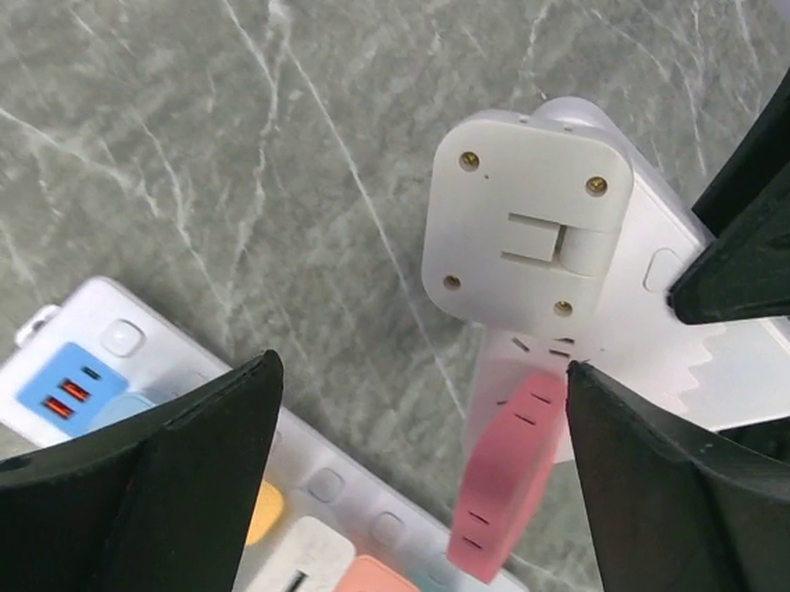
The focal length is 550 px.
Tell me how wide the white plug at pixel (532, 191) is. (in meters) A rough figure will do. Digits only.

0.05

